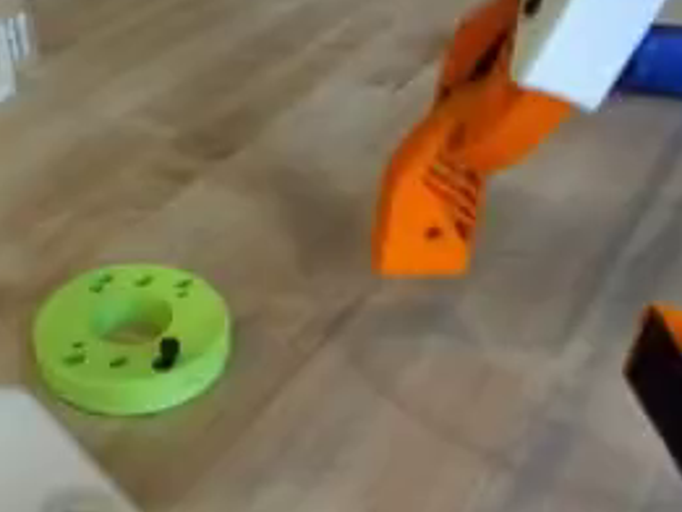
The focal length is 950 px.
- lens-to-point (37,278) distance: 0.476 metres.
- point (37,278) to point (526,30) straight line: 0.267 metres.
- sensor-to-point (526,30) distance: 0.359 metres.
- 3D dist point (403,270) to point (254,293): 0.087 metres.
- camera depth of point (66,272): 0.482 metres.
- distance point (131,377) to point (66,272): 0.115 metres.
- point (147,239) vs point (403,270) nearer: Point (403,270).
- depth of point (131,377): 0.391 metres.
